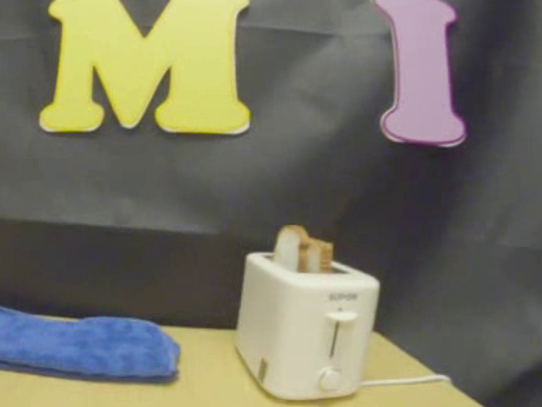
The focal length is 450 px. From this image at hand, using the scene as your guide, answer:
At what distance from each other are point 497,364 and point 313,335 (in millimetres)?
474

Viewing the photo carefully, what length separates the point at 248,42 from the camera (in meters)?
0.728

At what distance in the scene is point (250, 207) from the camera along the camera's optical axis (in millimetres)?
724

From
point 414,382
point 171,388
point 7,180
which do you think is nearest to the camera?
point 171,388

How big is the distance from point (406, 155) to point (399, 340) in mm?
353

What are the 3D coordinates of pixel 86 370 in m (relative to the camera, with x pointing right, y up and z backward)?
(-0.216, -0.228, -0.481)

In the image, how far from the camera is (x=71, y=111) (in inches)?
28.14

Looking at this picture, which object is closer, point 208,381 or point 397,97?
point 208,381

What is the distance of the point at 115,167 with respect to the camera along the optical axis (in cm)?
71.3

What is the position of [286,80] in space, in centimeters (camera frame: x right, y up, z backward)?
(3.6, 22.6, -72.8)

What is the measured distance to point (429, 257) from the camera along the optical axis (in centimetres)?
75.4

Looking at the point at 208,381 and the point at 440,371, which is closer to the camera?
the point at 208,381

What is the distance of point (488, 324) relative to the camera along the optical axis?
0.734m

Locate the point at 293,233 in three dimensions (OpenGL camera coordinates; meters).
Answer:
(0.031, -0.045, -0.626)

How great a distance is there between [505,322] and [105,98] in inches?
32.36

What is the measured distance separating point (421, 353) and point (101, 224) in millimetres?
617

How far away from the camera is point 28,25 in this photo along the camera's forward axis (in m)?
0.715

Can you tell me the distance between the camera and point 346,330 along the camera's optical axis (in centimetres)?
49.4

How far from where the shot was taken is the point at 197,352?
2.071ft

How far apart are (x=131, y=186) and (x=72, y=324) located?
0.883 feet

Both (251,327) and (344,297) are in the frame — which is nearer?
(344,297)

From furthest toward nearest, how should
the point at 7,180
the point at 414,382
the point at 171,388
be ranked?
1. the point at 7,180
2. the point at 414,382
3. the point at 171,388

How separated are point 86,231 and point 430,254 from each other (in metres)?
0.585
